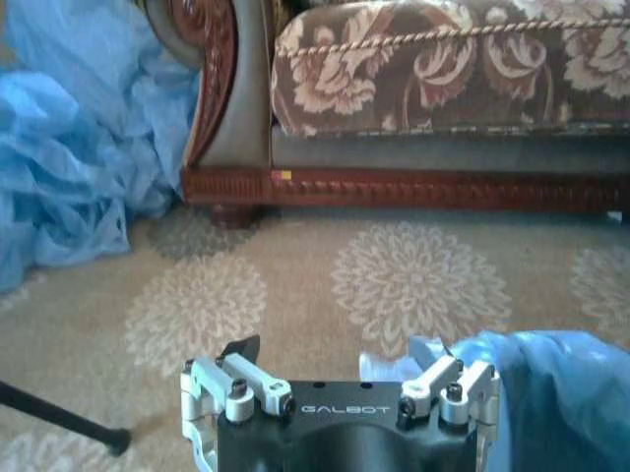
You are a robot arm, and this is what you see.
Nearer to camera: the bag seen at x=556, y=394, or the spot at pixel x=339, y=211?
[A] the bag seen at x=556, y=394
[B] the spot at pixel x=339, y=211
[A]
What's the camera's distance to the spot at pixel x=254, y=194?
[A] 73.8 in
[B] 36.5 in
[B]
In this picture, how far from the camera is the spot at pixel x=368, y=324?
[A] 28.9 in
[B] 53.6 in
[A]
